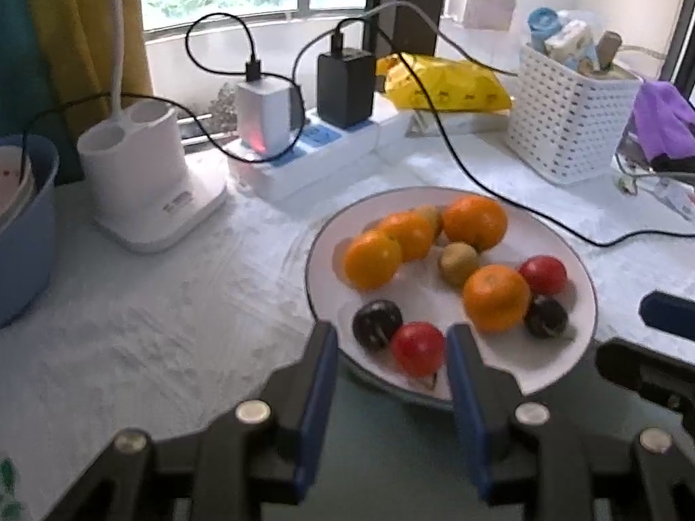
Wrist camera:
Input: Could you figure out which of the white basket at (x=565, y=124) and the plate at (x=539, y=362) is farther away?
Output: the white basket
Input: teleop here, will the orange at (x=494, y=295) fit between the pads at 2 cm open? Write 1 for yes and 0 for no.
Output: 0
